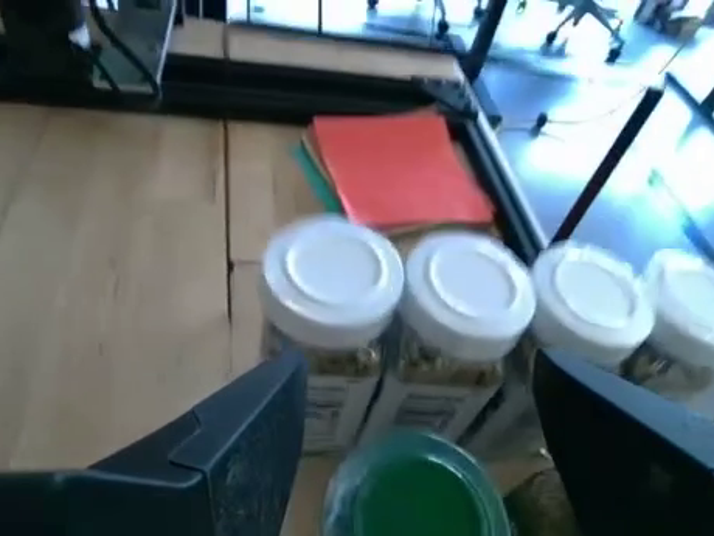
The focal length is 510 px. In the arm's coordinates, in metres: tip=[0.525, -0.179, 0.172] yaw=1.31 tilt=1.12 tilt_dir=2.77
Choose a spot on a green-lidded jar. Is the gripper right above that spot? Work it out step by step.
Green-lidded jar: at (413, 499)
Where the gripper would land: (391, 426)
Offset right in the image: about 0.005 m
Offset up in the image: about -0.018 m
Image right, in the arm's axes = (cos(yaw), sin(yaw)) = (cos(1.31), sin(1.31)) = (0.258, 0.966)
Image up, in the arm's axes = (-sin(yaw), cos(yaw)) = (-0.966, 0.258)
Move = offset right * image right + offset up * image up = 0.005 * (0.258, 0.966) + (-0.018) * (-0.966, 0.258) = (0.019, 0.000) m
Target = tip + move = (0.525, -0.179) + (0.019, 0.000) = (0.544, -0.179) m
Distance to move = sqrt(0.019^2 + 0.000^2) = 0.019 m
Lined up (within 0.02 m)? 0.019 < 0.02, so yes
